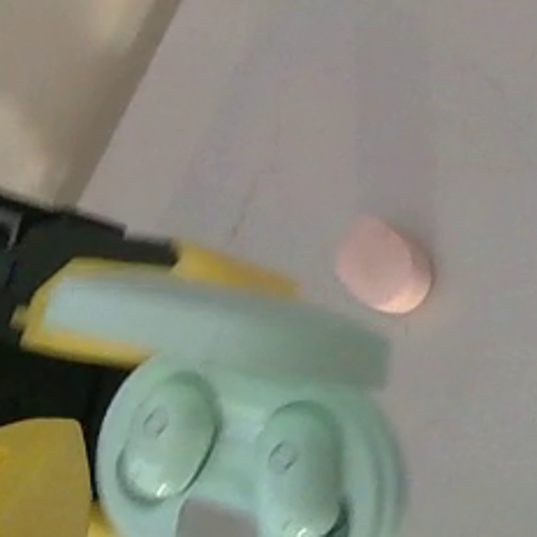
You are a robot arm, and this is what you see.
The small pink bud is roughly 2 inches across.
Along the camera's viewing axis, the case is 6 inches out.
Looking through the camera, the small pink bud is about 19 inches away.
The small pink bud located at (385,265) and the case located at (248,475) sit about 13 inches from each other.
